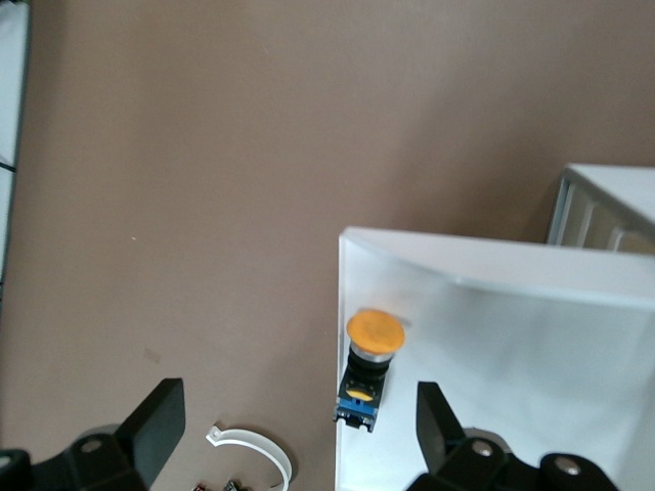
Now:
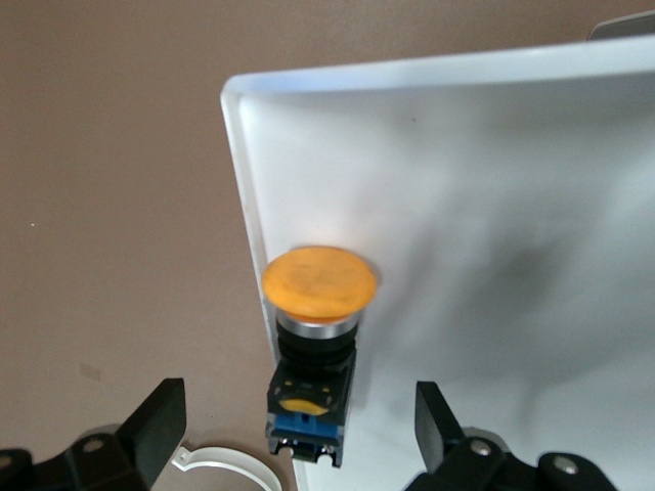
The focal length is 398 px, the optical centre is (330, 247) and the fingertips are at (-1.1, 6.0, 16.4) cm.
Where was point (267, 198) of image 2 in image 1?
[354, 284]
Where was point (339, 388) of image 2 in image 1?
[379, 388]
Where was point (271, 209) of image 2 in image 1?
[355, 290]
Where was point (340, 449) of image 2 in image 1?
[373, 421]
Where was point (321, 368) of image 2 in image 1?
[370, 377]
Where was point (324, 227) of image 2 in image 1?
[379, 300]
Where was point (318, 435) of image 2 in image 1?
[363, 412]
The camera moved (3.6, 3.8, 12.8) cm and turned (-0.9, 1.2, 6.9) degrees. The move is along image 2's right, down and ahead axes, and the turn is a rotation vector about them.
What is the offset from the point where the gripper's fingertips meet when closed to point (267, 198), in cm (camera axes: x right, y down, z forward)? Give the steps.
Match in image 1: (354, 284)
Lens distortion: small
Corrected for the turn = (354, 284) rotated by (0.9, -1.2, -6.9) degrees = (350, 275)
Disparity in x = 350 - 267 = 83 px
Pixels from centre = 350 - 330 = 20 px
Depth = (focal length * move right - pixels from centre * move ahead) / disparity = (398 * 3.6 - 20 * 12.8) / 83 = (1432.8 - 256) / 83 = 1176.8 / 83 = 14.2 cm
Right of the camera = (x - centre x) * depth / focal length = (267 - 330) * 14.2 / 398 = -2.2 cm
Down from the camera = (y - centre y) * depth / focal length = (198 - 247) * 14.2 / 398 = -1.7 cm
Offset = (right, down, depth) - fingertips = (-2.2, -1.7, 14.2) - (-1.1, 6.0, 16.4) = (-1.1, -7.7, -2.2) cm
Between the fingers? no
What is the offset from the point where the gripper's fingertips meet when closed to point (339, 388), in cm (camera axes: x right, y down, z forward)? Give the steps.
Match in image 1: (379, 388)
Lens distortion: small
Corrected for the turn = (379, 388) rotated by (0.9, -1.2, -6.9) degrees = (386, 374)
Disparity in x = 386 - 339 = 47 px
Pixels from centre = 386 - 330 = 56 px
Depth = (focal length * move right - pixels from centre * move ahead) / disparity = (398 * 3.6 - 56 * 12.8) / 47 = (1432.8 - 716.8) / 47 = 716 / 47 = 15.2 cm
Right of the camera = (x - centre x) * depth / focal length = (339 - 330) * 15.2 / 398 = 0.3 cm
Down from the camera = (y - centre y) * depth / focal length = (388 - 247) * 15.2 / 398 = 5.4 cm
Offset = (right, down, depth) - fingertips = (0.3, 5.4, 15.2) - (-1.1, 6.0, 16.4) = (1.4, -0.6, -1.2) cm
Between the fingers? yes
